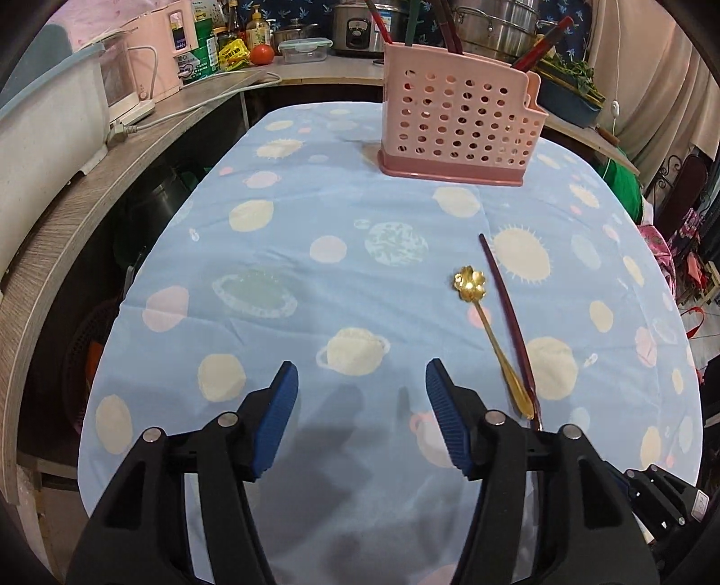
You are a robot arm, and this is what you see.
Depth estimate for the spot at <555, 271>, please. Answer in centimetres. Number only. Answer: 21.2
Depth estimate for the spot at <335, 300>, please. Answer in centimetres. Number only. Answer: 19.2
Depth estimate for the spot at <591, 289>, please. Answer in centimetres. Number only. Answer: 20.2
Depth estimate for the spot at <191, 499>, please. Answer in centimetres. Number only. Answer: 10.9
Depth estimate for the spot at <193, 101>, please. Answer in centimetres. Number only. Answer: 31.8
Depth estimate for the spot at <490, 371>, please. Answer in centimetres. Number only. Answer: 16.4
